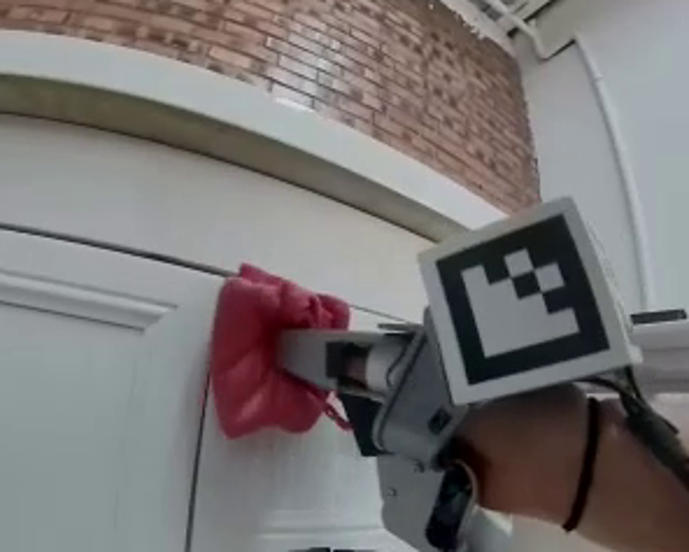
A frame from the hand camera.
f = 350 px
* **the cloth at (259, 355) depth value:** 214 mm.
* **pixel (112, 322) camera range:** 206 mm.
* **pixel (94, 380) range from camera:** 190 mm.
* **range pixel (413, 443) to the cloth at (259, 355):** 116 mm.
